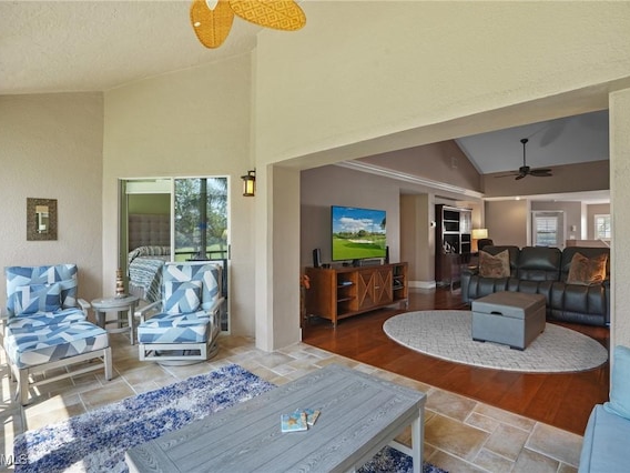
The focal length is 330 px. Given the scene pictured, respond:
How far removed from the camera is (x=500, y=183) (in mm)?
9382

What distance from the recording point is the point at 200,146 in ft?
14.2

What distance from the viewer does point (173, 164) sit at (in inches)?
170

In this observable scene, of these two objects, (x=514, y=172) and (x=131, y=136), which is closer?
(x=131, y=136)

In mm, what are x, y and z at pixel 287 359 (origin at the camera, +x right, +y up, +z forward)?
(-295, -1312, 3546)

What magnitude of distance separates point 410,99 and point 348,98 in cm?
63

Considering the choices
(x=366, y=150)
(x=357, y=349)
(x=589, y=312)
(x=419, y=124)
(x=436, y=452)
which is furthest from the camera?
(x=589, y=312)

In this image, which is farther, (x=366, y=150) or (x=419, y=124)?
(x=366, y=150)

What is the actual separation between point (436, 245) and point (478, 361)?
5122 mm

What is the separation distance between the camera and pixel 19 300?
131 inches

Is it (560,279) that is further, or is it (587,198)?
(587,198)

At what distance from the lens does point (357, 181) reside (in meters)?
6.02

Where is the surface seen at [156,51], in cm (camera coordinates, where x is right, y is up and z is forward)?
(-176, 205, 364)

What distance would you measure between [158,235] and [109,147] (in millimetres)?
1297

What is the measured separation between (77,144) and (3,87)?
0.84 metres

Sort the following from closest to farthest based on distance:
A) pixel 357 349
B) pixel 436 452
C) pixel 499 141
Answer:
pixel 436 452
pixel 357 349
pixel 499 141

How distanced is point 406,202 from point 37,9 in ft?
24.2

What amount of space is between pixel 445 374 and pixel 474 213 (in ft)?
26.3

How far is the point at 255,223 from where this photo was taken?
4.09 m

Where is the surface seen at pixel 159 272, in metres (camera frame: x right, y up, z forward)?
(-2.10, -0.48, 4.40)

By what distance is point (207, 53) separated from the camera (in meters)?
4.02

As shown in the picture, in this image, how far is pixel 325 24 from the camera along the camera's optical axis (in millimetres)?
3201

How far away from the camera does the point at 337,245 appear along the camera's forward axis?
5.34m
